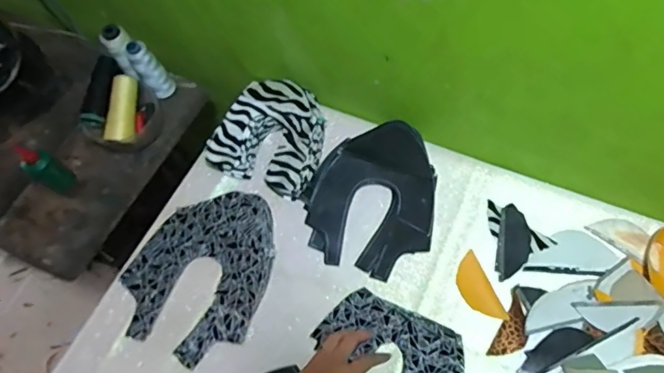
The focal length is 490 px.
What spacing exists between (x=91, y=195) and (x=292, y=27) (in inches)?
16.36

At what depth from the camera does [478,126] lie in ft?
2.283

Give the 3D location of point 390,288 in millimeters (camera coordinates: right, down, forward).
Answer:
(84, 144, 688)

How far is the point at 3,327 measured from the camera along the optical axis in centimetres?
149.1

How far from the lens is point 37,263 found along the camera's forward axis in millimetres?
794

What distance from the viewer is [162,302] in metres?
0.712

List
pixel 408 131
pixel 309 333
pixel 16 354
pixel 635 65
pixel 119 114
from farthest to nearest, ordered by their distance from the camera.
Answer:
pixel 16 354 → pixel 119 114 → pixel 408 131 → pixel 309 333 → pixel 635 65

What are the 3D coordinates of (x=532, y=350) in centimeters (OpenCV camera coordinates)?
(25.8, 21.1, 60.8)

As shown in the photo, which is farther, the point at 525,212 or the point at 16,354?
the point at 16,354

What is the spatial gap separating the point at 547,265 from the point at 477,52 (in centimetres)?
31.5

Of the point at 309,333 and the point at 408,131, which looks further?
the point at 408,131

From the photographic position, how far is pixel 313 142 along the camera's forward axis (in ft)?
2.496

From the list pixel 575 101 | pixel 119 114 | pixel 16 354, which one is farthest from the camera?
pixel 16 354

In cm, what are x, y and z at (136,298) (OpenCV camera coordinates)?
(-26.6, 15.4, 70.8)

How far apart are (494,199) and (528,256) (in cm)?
9.8

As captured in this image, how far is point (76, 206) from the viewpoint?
815 millimetres

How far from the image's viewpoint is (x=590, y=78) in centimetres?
50.0

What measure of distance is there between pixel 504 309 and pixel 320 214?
0.296 metres

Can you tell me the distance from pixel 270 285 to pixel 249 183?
6.83 inches

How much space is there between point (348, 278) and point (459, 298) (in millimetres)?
158

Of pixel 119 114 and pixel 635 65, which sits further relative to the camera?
pixel 119 114

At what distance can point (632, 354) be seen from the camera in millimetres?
578

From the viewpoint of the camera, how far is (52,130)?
873 mm
